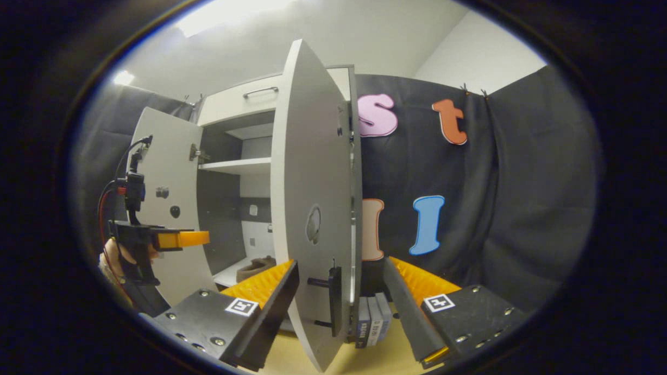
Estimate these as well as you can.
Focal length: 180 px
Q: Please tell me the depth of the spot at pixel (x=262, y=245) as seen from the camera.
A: Its depth is about 687 millimeters.
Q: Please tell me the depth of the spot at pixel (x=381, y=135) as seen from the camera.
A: Its depth is about 667 millimeters.
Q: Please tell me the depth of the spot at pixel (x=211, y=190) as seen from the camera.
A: Its depth is about 520 millimeters.
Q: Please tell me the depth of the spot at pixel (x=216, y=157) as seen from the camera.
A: Its depth is about 537 millimeters.
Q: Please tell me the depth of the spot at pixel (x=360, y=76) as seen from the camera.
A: Its depth is about 712 millimeters.
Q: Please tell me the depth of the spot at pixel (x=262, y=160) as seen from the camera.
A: Its depth is about 432 millimeters.
